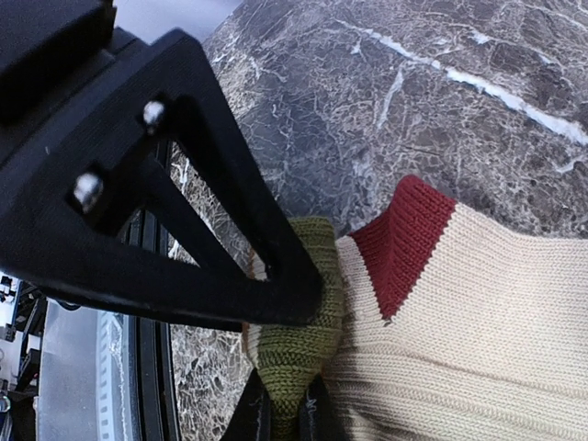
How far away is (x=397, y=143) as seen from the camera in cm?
11.5

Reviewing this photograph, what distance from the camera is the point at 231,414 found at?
11.8cm

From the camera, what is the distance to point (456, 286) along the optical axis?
0.073m

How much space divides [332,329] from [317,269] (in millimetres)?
18

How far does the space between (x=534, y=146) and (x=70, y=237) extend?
0.123 metres

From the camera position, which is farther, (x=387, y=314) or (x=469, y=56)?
(x=469, y=56)

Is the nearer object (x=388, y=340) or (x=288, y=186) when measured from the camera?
(x=388, y=340)

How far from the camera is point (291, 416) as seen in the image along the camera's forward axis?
0.065 meters

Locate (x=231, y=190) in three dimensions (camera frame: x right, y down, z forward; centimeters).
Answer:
(-1.3, -0.7, 7.5)

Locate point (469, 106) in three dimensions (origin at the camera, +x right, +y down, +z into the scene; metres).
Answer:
(0.069, -0.043, 0.099)

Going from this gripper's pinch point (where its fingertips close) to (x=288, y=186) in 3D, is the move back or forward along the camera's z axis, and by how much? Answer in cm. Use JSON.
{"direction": "forward", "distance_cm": 5.4}

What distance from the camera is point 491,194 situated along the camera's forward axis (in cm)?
8.4

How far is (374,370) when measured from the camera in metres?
0.081

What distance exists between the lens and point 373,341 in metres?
0.084

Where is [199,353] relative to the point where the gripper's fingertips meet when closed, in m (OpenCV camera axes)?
(-0.044, 0.015, 0.052)

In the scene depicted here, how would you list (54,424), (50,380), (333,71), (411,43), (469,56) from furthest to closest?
1. (50,380)
2. (54,424)
3. (333,71)
4. (411,43)
5. (469,56)

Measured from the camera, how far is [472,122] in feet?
0.314

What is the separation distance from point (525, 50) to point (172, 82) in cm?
12.8

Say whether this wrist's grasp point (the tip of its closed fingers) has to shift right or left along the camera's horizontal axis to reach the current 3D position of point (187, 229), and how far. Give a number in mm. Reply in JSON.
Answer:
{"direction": "left", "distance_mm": 36}

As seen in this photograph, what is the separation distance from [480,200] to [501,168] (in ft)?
0.043

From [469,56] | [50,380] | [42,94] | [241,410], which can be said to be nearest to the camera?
[42,94]

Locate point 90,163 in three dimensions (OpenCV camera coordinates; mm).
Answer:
(-35, -10, 49)

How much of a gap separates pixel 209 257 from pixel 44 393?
50.8 cm

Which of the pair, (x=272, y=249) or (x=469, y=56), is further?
(x=469, y=56)

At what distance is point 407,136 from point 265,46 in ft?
0.580

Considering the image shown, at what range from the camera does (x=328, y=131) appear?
144 millimetres

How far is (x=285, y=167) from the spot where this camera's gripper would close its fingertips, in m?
0.100
